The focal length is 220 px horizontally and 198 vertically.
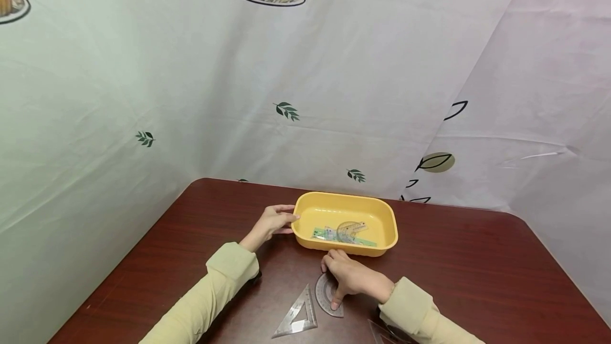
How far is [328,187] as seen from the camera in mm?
674

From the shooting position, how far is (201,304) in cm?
32.9

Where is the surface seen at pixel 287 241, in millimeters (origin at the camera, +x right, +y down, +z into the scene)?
(-57, 191, 550)

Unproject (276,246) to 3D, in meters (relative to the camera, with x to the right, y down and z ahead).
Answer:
(-0.084, 0.201, 0.540)

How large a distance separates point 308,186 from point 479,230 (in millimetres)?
488

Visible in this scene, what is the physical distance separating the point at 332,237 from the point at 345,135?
0.282 meters

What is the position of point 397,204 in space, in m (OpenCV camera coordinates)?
(0.266, 0.108, 0.669)

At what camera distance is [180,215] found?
1.929 ft

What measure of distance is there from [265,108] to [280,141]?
4.16 inches

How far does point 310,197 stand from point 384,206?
7.77 inches

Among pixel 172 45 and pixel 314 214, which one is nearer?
pixel 172 45

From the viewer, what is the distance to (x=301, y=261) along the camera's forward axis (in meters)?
0.503

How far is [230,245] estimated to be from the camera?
0.403m

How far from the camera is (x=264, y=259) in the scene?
1.680 feet

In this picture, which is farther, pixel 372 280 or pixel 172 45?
pixel 172 45

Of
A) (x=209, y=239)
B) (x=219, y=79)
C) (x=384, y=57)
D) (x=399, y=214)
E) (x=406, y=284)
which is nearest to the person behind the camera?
(x=406, y=284)

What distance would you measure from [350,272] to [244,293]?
0.736 ft

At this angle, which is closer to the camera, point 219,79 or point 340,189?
point 219,79

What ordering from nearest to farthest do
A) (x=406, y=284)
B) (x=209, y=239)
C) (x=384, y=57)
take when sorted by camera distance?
(x=406, y=284) < (x=384, y=57) < (x=209, y=239)

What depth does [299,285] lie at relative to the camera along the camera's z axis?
46.2cm

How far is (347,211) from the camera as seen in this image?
0.598 metres

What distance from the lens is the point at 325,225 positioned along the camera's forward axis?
0.572 meters

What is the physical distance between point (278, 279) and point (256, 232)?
0.132m
